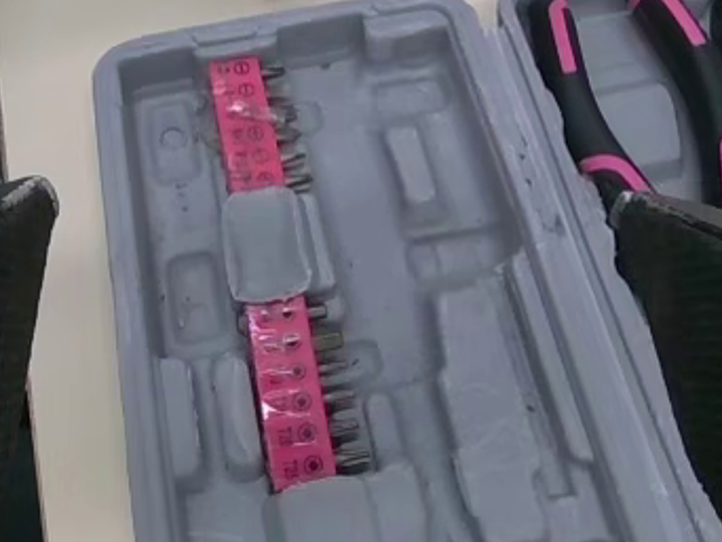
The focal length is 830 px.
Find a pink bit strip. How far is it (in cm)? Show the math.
Position in the image: (281, 338)
Edge pixels: (276, 302), (303, 481)
Size in the image = sqrt((303 - 276)^2 + (481 - 302)^2) = 181 px
Actual size: about 4.5 cm
Depth = focal length * actual size / size in the image = 830 * 4.5 / 181 = 20.6 cm
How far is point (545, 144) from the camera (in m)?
0.239
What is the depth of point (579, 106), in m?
0.243
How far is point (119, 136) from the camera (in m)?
0.251
